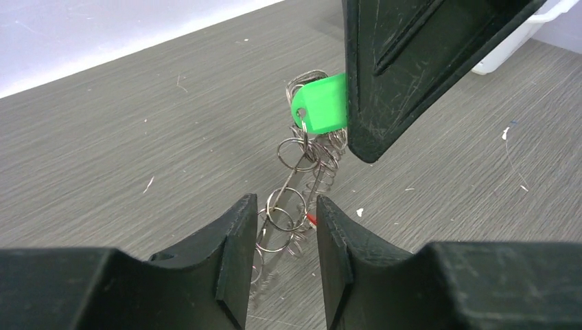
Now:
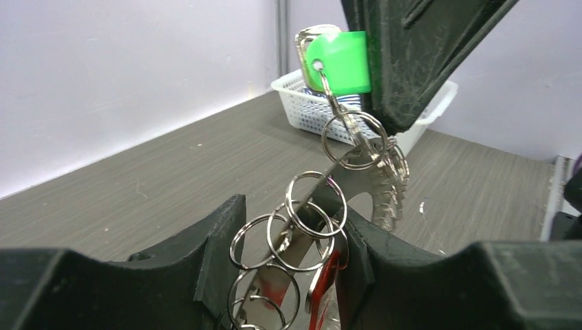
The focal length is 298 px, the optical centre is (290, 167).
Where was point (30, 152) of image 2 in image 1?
[73, 33]
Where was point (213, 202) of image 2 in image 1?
[256, 102]
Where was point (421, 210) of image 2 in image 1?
[504, 137]
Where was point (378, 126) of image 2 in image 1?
moved
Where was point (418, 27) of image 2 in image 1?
moved
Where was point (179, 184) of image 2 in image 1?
[221, 80]
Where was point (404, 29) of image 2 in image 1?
moved
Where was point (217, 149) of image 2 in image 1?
[265, 45]
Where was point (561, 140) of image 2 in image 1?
out of view
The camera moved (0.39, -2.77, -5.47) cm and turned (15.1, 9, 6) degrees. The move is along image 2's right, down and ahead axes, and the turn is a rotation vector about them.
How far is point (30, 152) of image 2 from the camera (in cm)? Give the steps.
Same point in image 1: (73, 33)
Lens distortion: small
Corrected for the turn = (73, 33) rotated by (-15.1, -9, -6) degrees = (2, 134)
Parallax in x = 2 − 30 = -28 px
Pixels from centre = 2 − 290 = -288 px
Depth = (focal length × move right − pixels from centre × move ahead) / parallax = (298 × 0.39 − (-288) × (-5.47)) / (-28) = (116.22 − 1575.36) / (-28) = -1459.14 / (-28) = 52.1 cm
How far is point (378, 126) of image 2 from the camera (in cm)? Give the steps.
Same point in image 1: it moved, so can't triangulate
Estimated depth ≈ 10.3 cm
